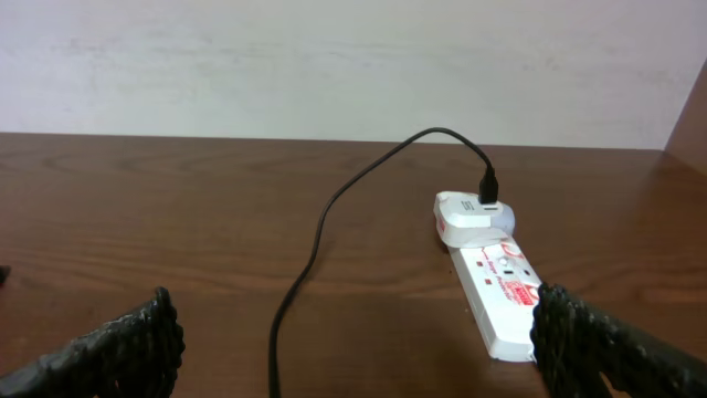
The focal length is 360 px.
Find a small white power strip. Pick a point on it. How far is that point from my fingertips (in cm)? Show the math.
Where the fingertips would meet: pixel (349, 329), depth ≈ 9.5 cm
Small white power strip: pixel (499, 280), depth ≈ 30.1 cm
Ahead = object depth - fingertip depth = 30.1 - 9.5 = 20.6 cm
Right of the fingertips ≈ 12.6 cm
Down from the fingertips ≈ 3.5 cm
Straight-line distance = sqrt(ahead^2 + right^2 + down^2) = sqrt(20.6^2 + 12.6^2 + 3.5^2) = 24.4 cm
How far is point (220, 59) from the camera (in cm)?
54.9
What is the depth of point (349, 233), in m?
0.396
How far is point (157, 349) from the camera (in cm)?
8.6
